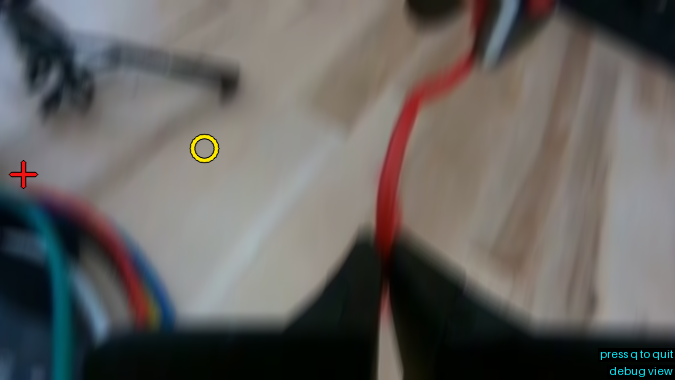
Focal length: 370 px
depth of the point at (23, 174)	6.8in.
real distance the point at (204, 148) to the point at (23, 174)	3.2in.
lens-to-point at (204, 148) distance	7.8in.
